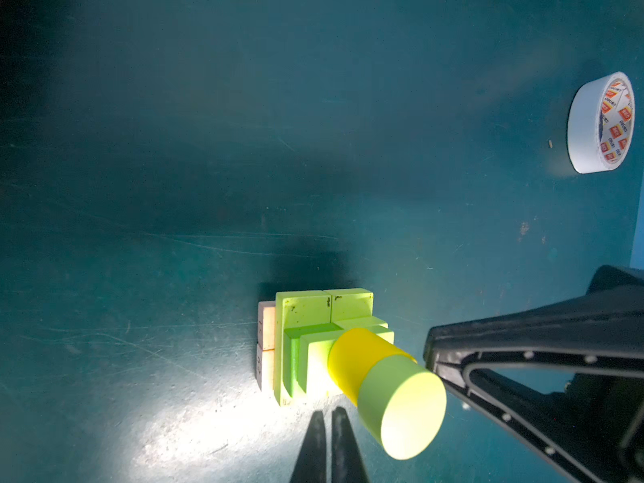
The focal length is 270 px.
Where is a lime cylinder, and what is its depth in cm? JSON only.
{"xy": [395, 393], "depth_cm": 9.4}
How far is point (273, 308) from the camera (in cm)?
16.0
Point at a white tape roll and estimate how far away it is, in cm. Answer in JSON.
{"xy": [610, 138], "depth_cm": 31.6}
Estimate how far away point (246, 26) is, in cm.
14.9
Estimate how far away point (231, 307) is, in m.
0.16
